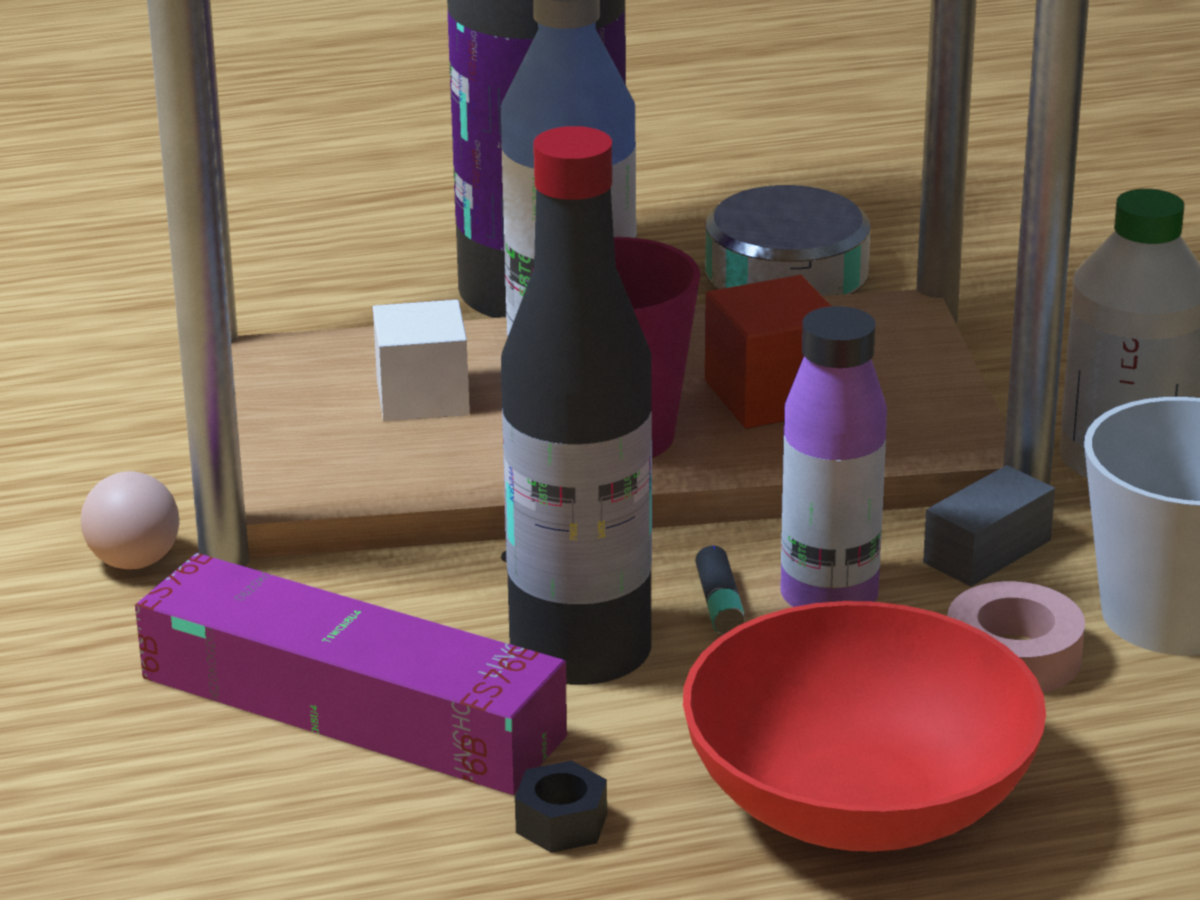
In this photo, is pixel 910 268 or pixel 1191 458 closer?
pixel 1191 458

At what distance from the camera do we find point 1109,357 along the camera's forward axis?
1.302 m

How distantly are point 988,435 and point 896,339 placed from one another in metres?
0.100

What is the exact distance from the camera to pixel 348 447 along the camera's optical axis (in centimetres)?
133.5

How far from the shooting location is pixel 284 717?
3.856 ft

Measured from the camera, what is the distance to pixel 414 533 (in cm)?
129.0

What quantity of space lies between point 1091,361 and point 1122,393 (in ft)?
0.066

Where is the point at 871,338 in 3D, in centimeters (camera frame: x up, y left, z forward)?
(4.6, -11.1, 118.8)

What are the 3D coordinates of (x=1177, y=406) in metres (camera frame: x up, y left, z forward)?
(0.019, -0.246, 1.236)

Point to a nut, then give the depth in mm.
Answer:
(561,806), 1101 mm

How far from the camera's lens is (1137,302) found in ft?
4.222

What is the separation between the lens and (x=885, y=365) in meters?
1.397

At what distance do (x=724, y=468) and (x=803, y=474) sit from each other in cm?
10.8

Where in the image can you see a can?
[788,239]

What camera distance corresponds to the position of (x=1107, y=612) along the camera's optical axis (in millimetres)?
1229

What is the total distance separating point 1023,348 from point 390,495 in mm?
288

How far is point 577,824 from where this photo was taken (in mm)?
1101

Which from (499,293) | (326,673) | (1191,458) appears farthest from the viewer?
(499,293)

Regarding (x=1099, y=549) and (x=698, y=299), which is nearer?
(x=1099, y=549)
